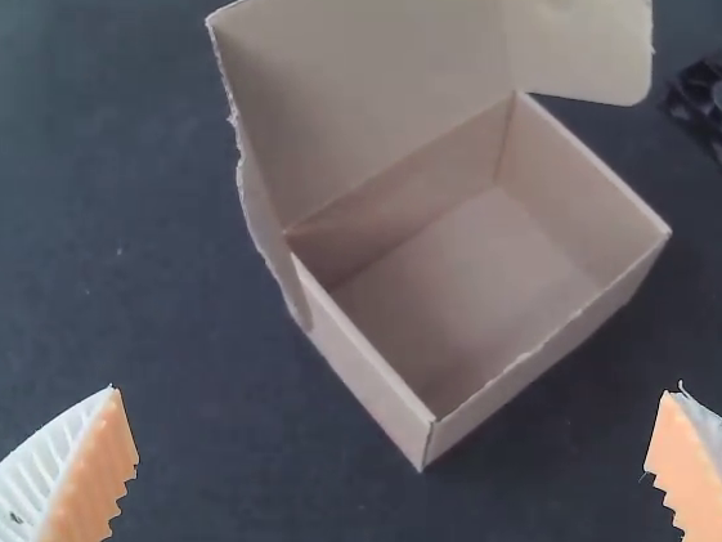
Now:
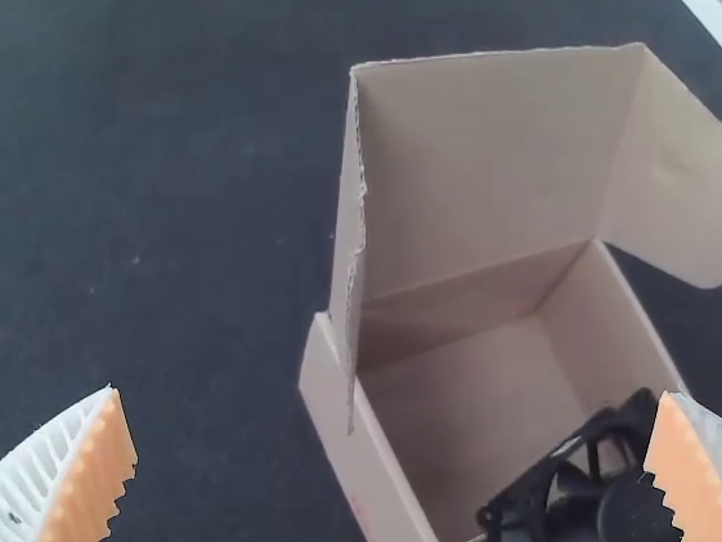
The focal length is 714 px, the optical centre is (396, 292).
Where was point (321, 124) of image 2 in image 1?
hidden
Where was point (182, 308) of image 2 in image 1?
[169, 279]
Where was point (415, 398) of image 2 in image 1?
[401, 291]
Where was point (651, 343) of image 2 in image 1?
[599, 171]
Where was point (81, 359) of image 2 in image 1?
[94, 355]
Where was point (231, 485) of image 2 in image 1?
[253, 423]
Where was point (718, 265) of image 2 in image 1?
[636, 79]
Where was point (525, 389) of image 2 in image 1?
[506, 252]
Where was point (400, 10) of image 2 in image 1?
out of view
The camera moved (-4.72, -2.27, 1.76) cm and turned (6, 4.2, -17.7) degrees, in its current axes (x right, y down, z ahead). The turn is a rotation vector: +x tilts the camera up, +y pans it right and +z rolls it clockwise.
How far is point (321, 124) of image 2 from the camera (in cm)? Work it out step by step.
In image 1: hidden, so can't triangulate
Depth ≈ 52.4 cm
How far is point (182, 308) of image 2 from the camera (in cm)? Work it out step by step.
In image 1: (169, 279)
Lens distortion: too large to triangulate
Depth ≈ 41.7 cm
